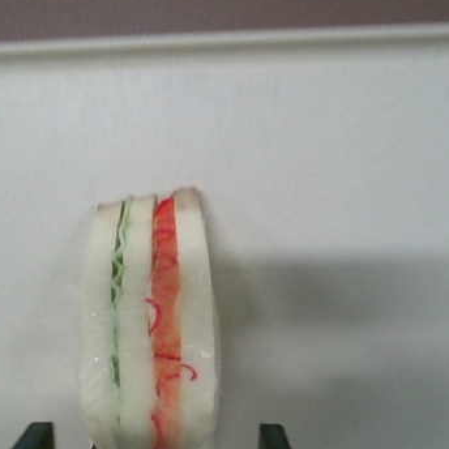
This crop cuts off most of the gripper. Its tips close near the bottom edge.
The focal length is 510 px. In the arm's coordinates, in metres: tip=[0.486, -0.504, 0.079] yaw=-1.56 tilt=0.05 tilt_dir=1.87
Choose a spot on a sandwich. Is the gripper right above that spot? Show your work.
Sandwich: pixel (155, 379)
Where the gripper would land: (159, 443)
Offset right in the image ≈ -0.002 m
Offset up in the image ≈ 0.020 m
Image right, in the arm's axes = (cos(yaw), sin(yaw)) = (cos(-1.56), sin(-1.56)) = (0.011, -1.000)
Image up, in the arm's axes = (-sin(yaw), cos(yaw)) = (1.000, 0.011)
Move = offset right × image right + offset up × image up = -0.002 × (0.011, -1.000) + 0.020 × (1.000, 0.011) = (0.020, 0.002) m
New position = tip + move = (0.486, -0.504) + (0.020, 0.002) = (0.506, -0.502) m
Length of the move = √(0.020² + 0.002²) = 0.02010 m
Lined up (within 0.02 m)? 0.02010 ≥ 0.02, so no
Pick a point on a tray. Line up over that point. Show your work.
Tray: pixel (402, 222)
Where the gripper would land: (159, 443)
Offset right in the image ≈ 0.101 m
Offset up in the image ≈ 0.065 m
Image right, in the arm's axes = (cos(yaw), sin(yaw)) = (cos(-1.56), sin(-1.56)) = (0.011, -1.000)
Image up, in the arm's axes = (-sin(yaw), cos(yaw)) = (1.000, 0.011)
Move = offset right × image right + offset up × image up = 0.101 × (0.011, -1.000) + 0.065 × (1.000, 0.011) = (0.066, -0.100) m
New position = tip + move = (0.486, -0.504) + (0.066, -0.100) = (0.552, -0.604) m
Length of the move = √(0.066² + (-0.100)²) = 0.120 m
Lined up already (within 0.02 m)? 0.120 ≥ 0.02, so no
